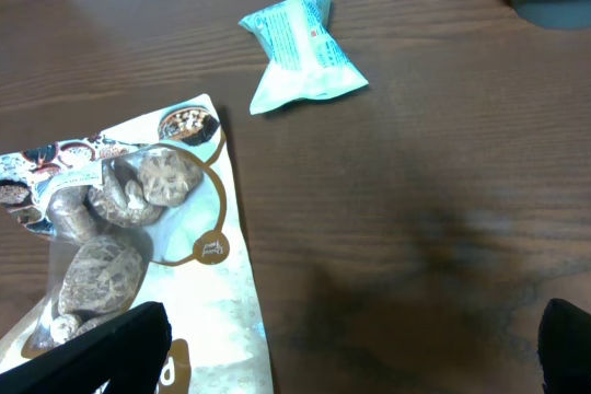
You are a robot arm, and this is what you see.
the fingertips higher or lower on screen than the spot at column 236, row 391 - higher
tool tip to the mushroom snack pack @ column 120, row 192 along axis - 13.3cm
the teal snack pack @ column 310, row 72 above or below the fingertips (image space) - above
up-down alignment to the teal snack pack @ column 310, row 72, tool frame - up by 4.0cm
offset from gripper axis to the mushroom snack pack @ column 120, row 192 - left by 13.8cm and down by 2.4cm
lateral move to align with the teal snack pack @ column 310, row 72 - left by 1.9cm
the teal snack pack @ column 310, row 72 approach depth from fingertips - 19.9cm
